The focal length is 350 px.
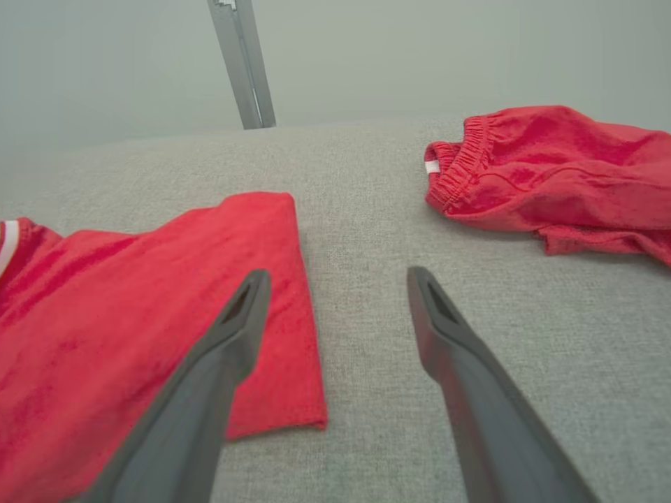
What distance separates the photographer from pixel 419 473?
0.152 m

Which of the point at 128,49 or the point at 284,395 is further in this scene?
the point at 128,49

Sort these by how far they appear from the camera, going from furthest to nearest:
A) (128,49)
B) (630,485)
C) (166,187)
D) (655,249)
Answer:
1. (128,49)
2. (166,187)
3. (655,249)
4. (630,485)

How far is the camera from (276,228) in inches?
9.00

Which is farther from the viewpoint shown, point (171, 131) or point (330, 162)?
point (171, 131)

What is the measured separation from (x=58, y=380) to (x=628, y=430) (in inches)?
10.96

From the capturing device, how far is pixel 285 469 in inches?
6.14

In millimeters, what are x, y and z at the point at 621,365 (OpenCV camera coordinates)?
(149, 59, 178)

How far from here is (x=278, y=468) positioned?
0.514 feet

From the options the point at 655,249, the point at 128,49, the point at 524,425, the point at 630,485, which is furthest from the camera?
the point at 128,49

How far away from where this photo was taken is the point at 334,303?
21.2 centimetres

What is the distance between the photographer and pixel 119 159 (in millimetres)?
375

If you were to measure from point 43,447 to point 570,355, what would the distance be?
10.24 inches

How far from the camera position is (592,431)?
0.159 m

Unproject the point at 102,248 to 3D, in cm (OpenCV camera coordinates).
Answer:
(-15.4, -0.2, 21.9)

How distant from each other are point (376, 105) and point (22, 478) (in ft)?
2.187

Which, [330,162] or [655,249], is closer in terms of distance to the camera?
[655,249]

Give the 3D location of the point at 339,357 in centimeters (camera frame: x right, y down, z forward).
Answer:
(0.2, 5.9, 19.0)

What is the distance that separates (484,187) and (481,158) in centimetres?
4.5

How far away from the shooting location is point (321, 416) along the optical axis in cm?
16.6

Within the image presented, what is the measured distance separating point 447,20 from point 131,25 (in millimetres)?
523

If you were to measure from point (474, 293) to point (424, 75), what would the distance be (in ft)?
1.725

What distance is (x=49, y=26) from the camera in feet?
1.773
